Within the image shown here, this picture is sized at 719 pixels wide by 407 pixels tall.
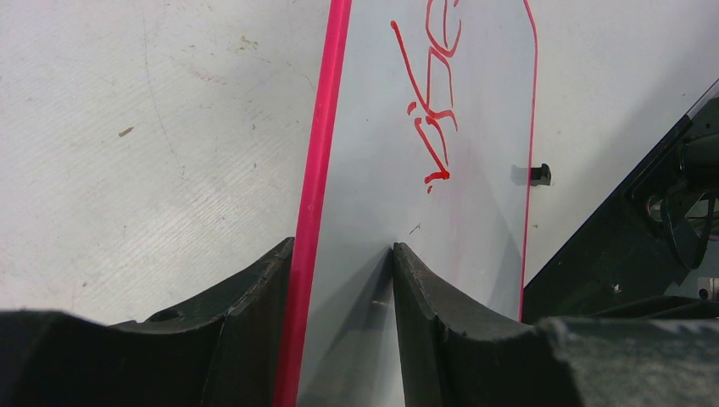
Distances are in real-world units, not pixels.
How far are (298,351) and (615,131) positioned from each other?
1.472 feet

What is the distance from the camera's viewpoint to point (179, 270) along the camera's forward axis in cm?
29.2

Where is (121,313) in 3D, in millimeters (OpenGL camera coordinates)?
(-182, -81, -280)

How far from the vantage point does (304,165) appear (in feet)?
1.055

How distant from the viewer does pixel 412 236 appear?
0.538ft

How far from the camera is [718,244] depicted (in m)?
0.437

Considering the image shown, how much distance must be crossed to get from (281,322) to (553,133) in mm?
373

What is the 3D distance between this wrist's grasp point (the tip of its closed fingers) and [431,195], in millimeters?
57

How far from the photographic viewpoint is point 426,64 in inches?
6.88

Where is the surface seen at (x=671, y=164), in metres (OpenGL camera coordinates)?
(0.364, 0.051, -0.419)

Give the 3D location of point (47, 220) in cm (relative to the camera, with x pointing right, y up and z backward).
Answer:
(-23.4, -1.0, -27.3)

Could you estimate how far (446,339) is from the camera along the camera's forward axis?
0.201 feet

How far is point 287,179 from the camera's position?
12.49 inches

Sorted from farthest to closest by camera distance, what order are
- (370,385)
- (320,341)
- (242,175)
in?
(242,175), (370,385), (320,341)

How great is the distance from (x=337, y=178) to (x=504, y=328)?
0.073 meters

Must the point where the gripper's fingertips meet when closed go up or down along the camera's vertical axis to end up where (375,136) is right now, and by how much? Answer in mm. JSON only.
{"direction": "up", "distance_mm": 44}

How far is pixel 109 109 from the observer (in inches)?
11.33

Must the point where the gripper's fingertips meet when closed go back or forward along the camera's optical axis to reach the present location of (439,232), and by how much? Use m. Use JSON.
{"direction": "forward", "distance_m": 0.037}

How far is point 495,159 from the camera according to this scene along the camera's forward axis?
0.266 m

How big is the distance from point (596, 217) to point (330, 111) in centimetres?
38.8

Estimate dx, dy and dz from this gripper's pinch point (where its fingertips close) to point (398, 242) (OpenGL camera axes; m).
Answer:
(0.022, 0.003, -0.005)

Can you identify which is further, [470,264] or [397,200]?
[470,264]

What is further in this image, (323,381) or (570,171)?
(570,171)

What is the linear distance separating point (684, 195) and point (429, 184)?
426 mm

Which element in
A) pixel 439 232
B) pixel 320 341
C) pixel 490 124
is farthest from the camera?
pixel 490 124

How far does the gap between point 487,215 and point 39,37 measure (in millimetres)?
362

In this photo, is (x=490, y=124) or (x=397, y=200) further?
(x=490, y=124)
